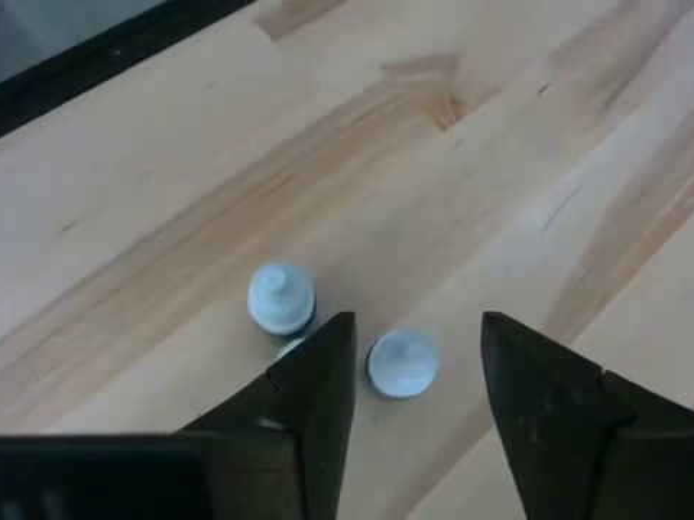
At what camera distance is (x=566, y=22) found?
0.208m

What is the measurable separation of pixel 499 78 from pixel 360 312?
0.118m

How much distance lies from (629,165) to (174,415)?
0.193m

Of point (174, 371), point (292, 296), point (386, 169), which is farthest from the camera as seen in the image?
point (386, 169)

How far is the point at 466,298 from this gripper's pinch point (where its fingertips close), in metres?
0.060

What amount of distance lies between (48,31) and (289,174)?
11.3 centimetres

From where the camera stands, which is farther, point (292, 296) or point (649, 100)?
point (649, 100)

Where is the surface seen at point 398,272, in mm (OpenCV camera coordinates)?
(18, 4, 165)

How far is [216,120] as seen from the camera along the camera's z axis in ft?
0.596

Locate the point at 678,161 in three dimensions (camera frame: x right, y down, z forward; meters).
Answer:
(0.139, -0.042, 0.186)

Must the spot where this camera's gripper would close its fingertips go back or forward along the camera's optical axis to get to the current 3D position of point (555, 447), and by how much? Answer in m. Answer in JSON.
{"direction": "back", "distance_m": 0.038}

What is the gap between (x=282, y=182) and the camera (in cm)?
17.5

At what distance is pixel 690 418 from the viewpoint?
5.9 cm

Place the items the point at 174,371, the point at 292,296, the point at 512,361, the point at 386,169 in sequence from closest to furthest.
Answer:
the point at 512,361 < the point at 292,296 < the point at 174,371 < the point at 386,169

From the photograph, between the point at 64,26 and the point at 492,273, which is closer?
the point at 492,273

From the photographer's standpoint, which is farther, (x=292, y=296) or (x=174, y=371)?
(x=174, y=371)

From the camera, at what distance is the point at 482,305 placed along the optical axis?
162mm

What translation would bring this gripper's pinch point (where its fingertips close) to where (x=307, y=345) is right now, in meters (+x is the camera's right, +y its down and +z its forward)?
(-0.026, -0.002, -0.021)

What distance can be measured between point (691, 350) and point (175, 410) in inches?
6.98

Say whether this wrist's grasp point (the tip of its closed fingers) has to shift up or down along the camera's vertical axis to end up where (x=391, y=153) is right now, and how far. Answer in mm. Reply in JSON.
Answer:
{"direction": "up", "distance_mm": 59}

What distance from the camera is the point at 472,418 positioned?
0.491 ft

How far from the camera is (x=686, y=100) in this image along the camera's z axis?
0.197 m

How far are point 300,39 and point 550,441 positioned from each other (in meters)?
0.180

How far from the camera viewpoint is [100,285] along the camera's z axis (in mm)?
160

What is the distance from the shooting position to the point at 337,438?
83 mm

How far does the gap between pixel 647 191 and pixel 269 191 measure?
0.149m

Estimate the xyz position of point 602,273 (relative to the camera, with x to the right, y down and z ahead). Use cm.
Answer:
(9.5, 0.5, 16.8)
